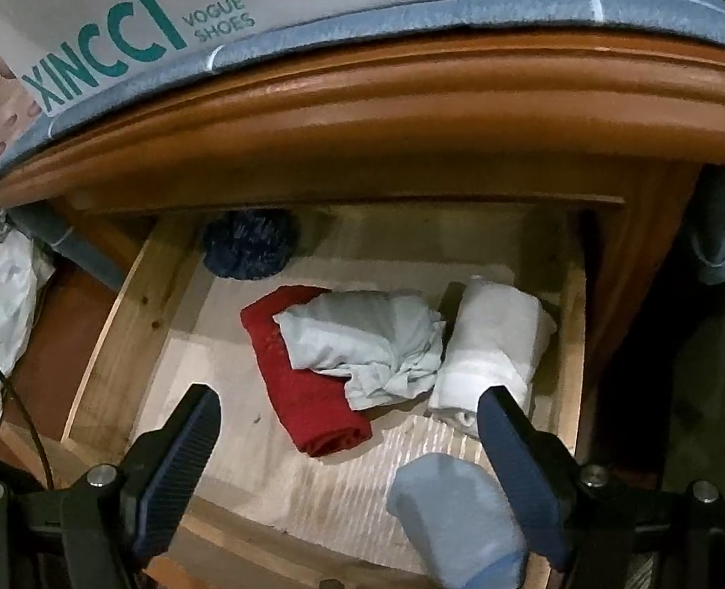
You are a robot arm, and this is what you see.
> Tell me the distance from the viewpoint to the point at (311, 197). Round it.
~0.20 metres
> camera to the point at (543, 409) distance pls
Round it.
~0.25 metres
> Which of the two, the point at (520, 352) or the point at (571, 195), is further from the camera?
The point at (520, 352)
